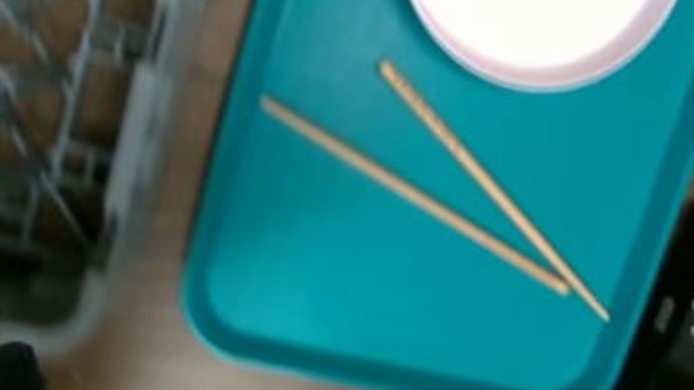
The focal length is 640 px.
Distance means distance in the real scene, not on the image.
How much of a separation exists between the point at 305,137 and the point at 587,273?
0.217 meters

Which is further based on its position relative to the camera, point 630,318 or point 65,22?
point 630,318

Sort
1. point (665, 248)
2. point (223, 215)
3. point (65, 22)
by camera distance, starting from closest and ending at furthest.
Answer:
1. point (65, 22)
2. point (223, 215)
3. point (665, 248)

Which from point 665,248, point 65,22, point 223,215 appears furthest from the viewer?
point 665,248

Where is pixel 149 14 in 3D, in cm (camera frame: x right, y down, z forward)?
(-11.1, -10.1, 34.9)

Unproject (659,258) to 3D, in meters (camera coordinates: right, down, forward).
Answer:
(0.211, 0.042, 0.428)

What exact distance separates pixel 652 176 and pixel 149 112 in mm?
333

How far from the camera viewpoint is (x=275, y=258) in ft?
1.299

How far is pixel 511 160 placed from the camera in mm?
408

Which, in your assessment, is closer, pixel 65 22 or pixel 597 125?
pixel 65 22

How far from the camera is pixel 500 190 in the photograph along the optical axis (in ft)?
1.341

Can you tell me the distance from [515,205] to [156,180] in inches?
8.86

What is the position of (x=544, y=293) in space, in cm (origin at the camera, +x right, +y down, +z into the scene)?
(13.4, 6.6, 43.4)

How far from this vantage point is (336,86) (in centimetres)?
37.8

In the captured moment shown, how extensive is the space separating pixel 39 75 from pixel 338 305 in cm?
22.3

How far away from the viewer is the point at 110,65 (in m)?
0.348

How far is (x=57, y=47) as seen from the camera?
1.134 ft

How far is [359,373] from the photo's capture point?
41.7cm

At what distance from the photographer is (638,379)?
0.439 m

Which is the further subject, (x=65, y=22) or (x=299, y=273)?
(x=299, y=273)

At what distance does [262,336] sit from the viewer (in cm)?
40.6

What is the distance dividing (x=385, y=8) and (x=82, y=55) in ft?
0.567

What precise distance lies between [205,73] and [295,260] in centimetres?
12.6
